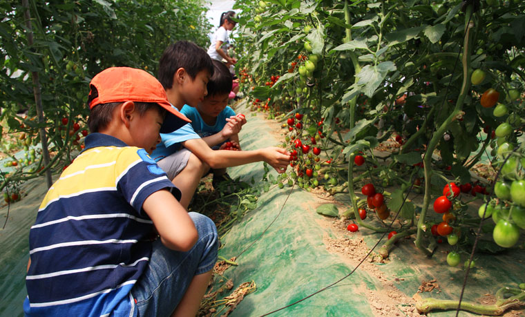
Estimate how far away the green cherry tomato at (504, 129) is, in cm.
68.9
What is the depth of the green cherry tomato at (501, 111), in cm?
76.6
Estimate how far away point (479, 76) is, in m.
0.866
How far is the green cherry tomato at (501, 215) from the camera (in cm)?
58.1
